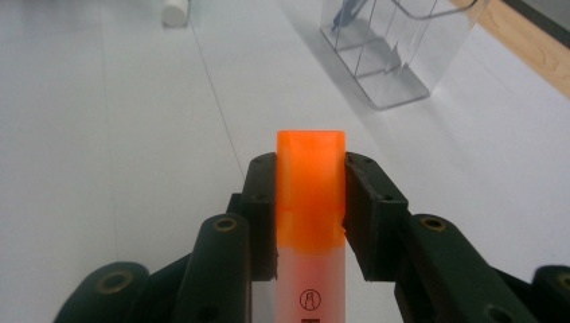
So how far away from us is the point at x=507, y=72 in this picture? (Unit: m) About 0.282 m.
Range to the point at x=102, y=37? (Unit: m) I'd say 0.302 m.
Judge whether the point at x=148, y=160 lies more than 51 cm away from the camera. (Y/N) N
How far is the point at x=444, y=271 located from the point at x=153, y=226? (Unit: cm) Around 18.7 cm.
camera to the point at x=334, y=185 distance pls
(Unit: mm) 89 mm or so.
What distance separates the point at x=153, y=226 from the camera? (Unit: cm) That's 19.7 cm.
